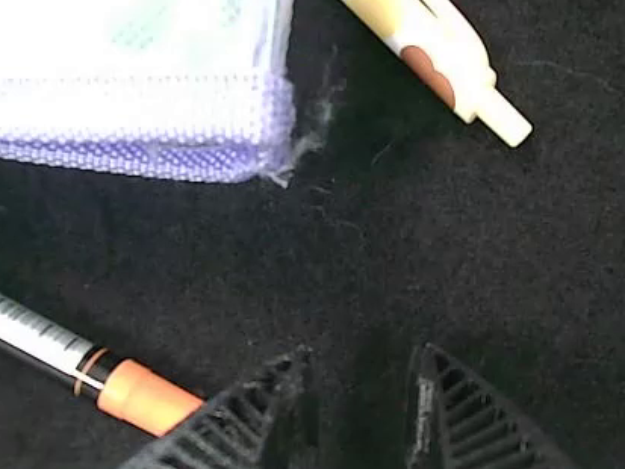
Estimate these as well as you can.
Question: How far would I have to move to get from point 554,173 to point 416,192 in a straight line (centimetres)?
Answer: 2.9 centimetres

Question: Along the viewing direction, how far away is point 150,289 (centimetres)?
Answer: 14.7 centimetres

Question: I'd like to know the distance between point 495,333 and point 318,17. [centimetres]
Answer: 7.8 centimetres

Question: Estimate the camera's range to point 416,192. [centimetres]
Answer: 14.4 centimetres

